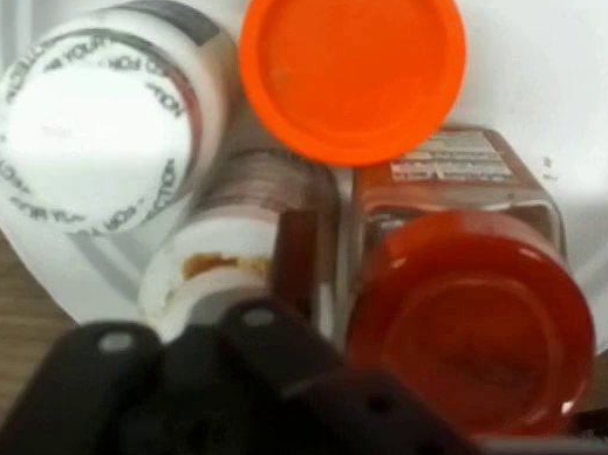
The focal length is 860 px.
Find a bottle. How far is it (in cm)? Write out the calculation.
Position in the image: (470, 321)
Endpoints: (352, 281), (574, 281)
Size in the image = 574 - 352 = 222 px
Physical size ≈ 3.9 cm
Distance from the camera = focal length × physical size / size in the image = 860 × 3.9 / 222 = 15.1 cm
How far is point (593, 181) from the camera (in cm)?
24.9
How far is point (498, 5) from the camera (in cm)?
24.1
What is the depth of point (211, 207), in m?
0.18
